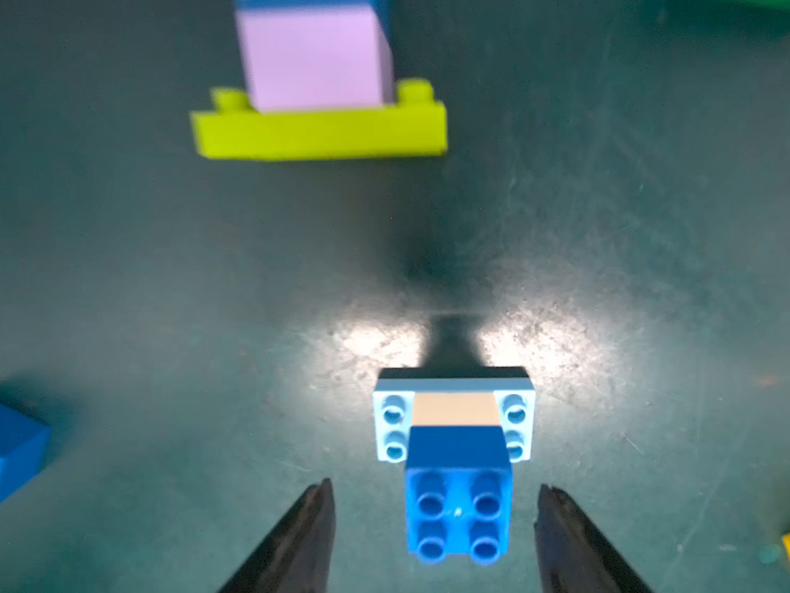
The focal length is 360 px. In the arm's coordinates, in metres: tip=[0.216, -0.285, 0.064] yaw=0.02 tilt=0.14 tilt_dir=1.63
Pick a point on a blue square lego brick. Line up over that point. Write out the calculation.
Blue square lego brick: at (457, 457)
Going straight down, the gripper lands at: (436, 499)
Gap right in the picture ≈ 0.006 m
Gap up in the picture ≈ 0.008 m
Picture right, in the arm's axes = (cos(yaw), sin(yaw)) = (cos(0.02), sin(0.02)) = (1.000, 0.020)
Picture up, in the arm's axes = (-sin(yaw), cos(yaw)) = (-0.020, 1.000)
Move = gap right × picture right + gap up × picture up = 0.006 × (1.000, 0.020) + 0.008 × (-0.020, 1.000) = (0.006, 0.008) m
New position = tip + move = (0.216, -0.285) + (0.006, 0.008) = (0.222, -0.277) m
Distance to move = √(0.006² + 0.008²) = 0.010 m
Lined up to begin with (within 0.02 m)? 0.010 < 0.02, so yes
